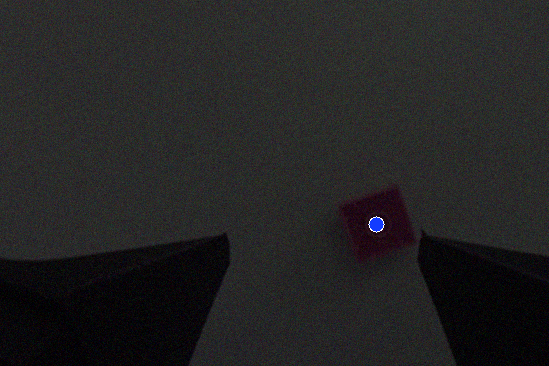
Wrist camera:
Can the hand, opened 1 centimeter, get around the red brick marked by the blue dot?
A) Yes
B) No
B
